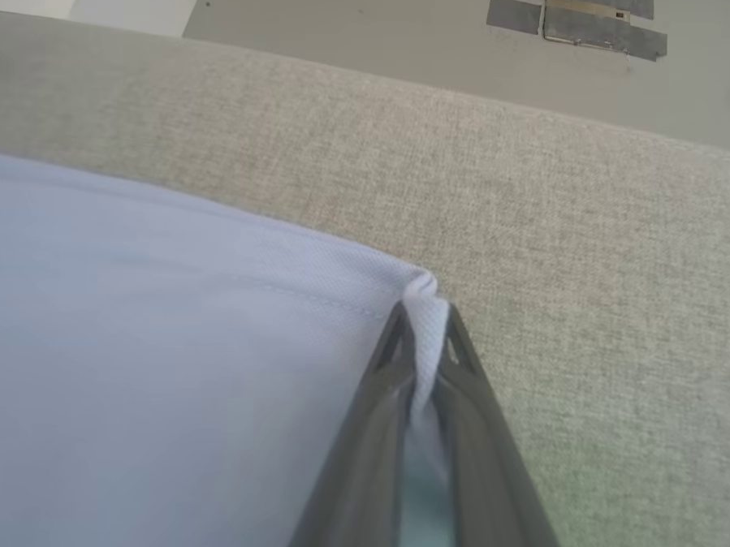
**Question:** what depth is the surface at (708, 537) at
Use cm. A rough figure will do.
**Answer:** 10cm

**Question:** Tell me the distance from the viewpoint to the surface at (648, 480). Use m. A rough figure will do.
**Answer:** 0.09m

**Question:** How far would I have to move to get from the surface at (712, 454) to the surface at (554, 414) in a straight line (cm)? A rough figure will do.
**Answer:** 4cm

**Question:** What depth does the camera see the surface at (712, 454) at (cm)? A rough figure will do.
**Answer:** 9cm

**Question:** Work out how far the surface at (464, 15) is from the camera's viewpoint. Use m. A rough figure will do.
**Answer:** 0.57m

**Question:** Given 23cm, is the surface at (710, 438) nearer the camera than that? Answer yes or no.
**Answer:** Yes

